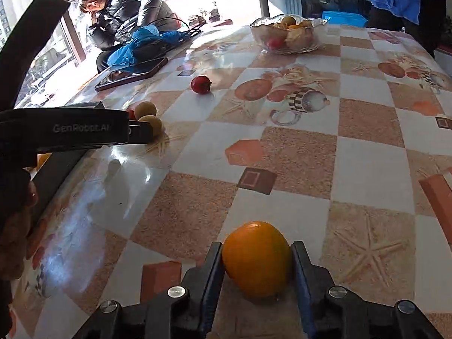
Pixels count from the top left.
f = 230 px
<question>The orange near (256, 253) doesn't move, so does the bowl near (278, 38) have to travel farther from the camera or closer to the camera to get to it?
A. farther B. closer</question>
<answer>B</answer>
<question>Compared to the orange near (256, 253), does the yellow fruit near (160, 129) lie to the left or the right in this wrist-camera image?
A. right B. left</question>
<answer>B</answer>
<question>Choose farther or closer: relative to the camera, which way must the yellow fruit near (160, 129) move to reach the orange near (256, 253)?
A. farther B. closer</question>
<answer>B</answer>
<question>The bowl near (278, 38) is the target. Which way does the yellow fruit near (160, 129) have to move in the image to reach it, right or left?
A. right B. left</question>
<answer>A</answer>
<question>Is the width of the orange near (256, 253) larger than 50 mm?
A. No B. Yes</question>
<answer>A</answer>
<question>The orange near (256, 253) doesn't move. Which direction in the frame, up or down, does the bowl near (278, 38) have to travel to reach it?
A. up B. down</question>
<answer>B</answer>
<question>Relative to the photo, should the yellow fruit near (160, 129) be pushed down or up so it arrives at the bowl near (278, 38)?
A. down B. up</question>
<answer>B</answer>
